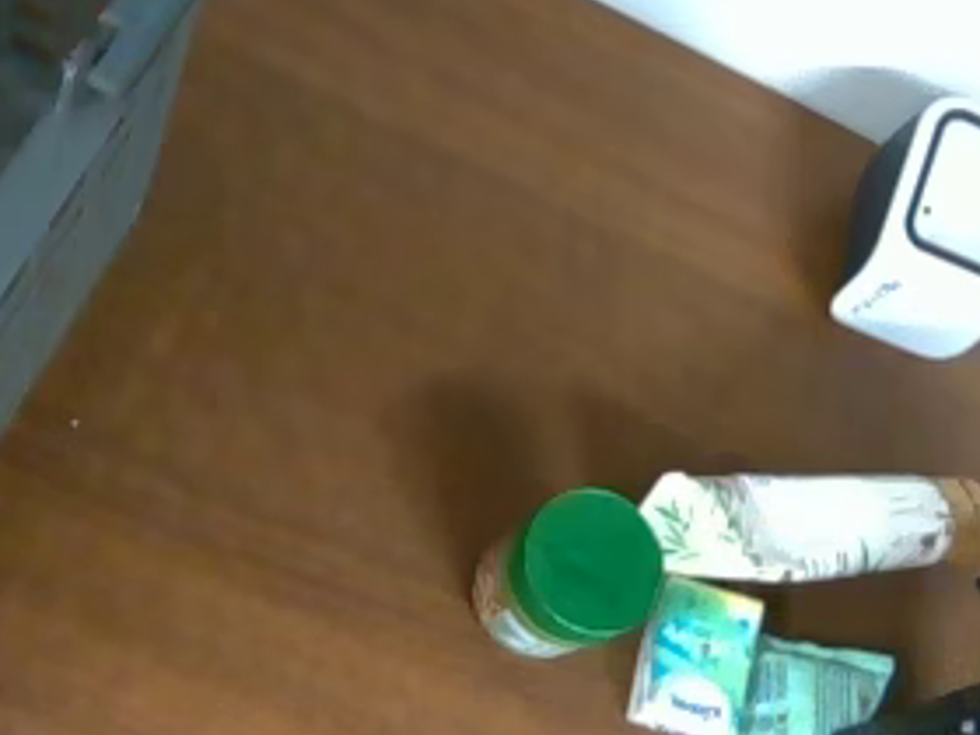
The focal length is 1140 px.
With a dark bar growing down from the image's top, would the teal packet seen at x=817, y=684 stay uncovered longer than the white barcode scanner seen at x=950, y=194?
Yes
To close the gap between the jar seen at x=568, y=575 and the white barcode scanner seen at x=950, y=194 by moving only the white barcode scanner seen at x=950, y=194, which way should the arm slide it in the image, left or right?
Left
If you average the pixel positions of the jar seen at x=568, y=575 and the white barcode scanner seen at x=950, y=194, is the result to the right or left of the white barcode scanner seen at x=950, y=194?
Left
A graduated filter darkens the photo progressively toward its top edge. Which of the white barcode scanner seen at x=950, y=194 or the jar seen at x=568, y=575 gets darkened more?
The white barcode scanner
